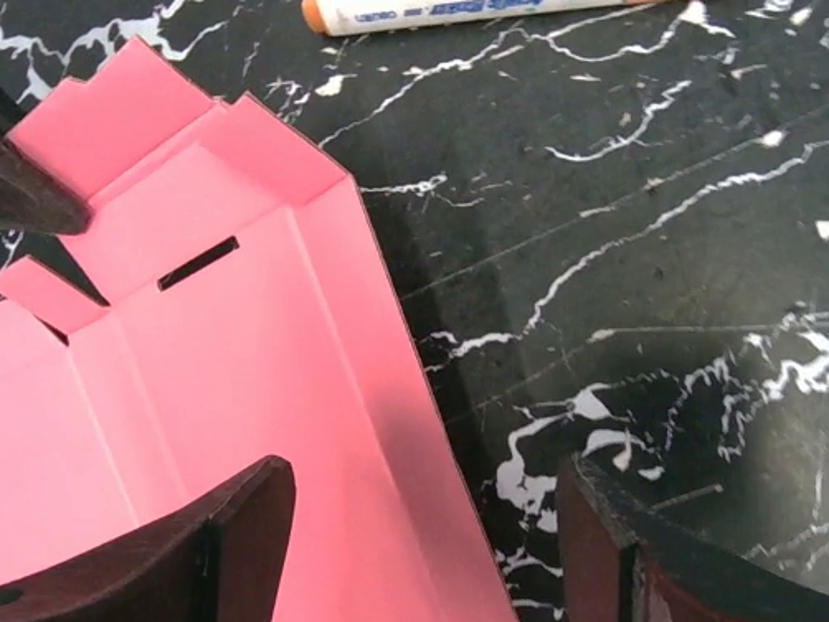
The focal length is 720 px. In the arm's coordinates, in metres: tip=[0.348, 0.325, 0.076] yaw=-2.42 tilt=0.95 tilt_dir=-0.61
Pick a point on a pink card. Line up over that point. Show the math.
Pink card: pixel (238, 362)
Where the gripper would land: (460, 462)
Gap right in the image ~ -0.068 m
Gap up in the image ~ 0.026 m
Image right, in the arm's axes = (cos(yaw), sin(yaw)) = (cos(-2.42), sin(-2.42)) = (-0.751, -0.661)
Image up, in the arm's axes = (-sin(yaw), cos(yaw)) = (0.661, -0.751)
Move = gap right * image right + gap up * image up = -0.068 * (-0.751, -0.661) + 0.026 * (0.661, -0.751) = (0.068, 0.025) m
Goal = tip + move = (0.348, 0.325) + (0.068, 0.025) = (0.416, 0.350) m
Length of the move = sqrt(0.068**2 + 0.025**2) = 0.072 m
Lined up before the move (within 0.02 m)? 0.072 >= 0.02, so no
